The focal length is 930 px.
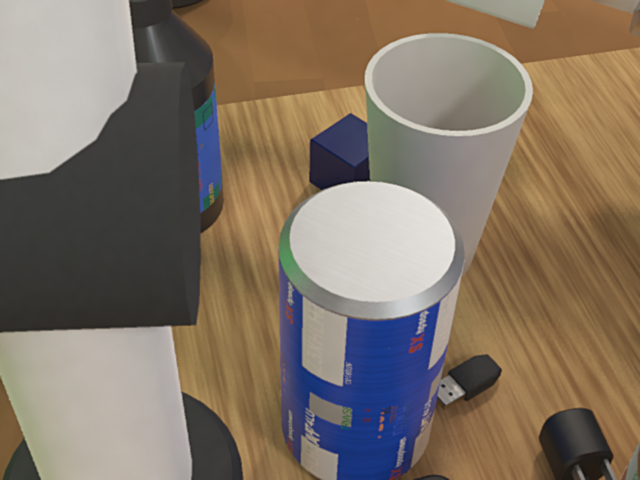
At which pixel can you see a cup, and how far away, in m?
(447, 101), 0.457 m

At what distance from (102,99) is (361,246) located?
0.131 metres

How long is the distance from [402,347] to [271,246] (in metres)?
0.180

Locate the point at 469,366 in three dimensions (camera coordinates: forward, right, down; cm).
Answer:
(43.0, 6.9, 5.8)

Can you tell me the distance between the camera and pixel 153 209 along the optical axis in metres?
0.218

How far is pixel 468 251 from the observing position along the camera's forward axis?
461 millimetres

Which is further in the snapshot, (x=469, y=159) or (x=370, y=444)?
(x=469, y=159)

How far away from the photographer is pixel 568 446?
384 mm

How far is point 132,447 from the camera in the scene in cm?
29.9

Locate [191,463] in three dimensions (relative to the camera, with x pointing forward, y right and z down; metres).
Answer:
(0.364, -0.050, 0.087)

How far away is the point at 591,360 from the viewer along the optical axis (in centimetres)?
44.5

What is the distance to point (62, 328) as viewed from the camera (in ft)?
0.783

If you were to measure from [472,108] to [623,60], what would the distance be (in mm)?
209

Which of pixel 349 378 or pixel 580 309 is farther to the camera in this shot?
pixel 580 309

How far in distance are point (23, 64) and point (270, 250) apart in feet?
0.967

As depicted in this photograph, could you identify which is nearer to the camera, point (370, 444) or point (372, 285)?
point (372, 285)

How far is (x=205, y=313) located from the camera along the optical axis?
459mm

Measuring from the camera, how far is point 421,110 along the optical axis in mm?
460
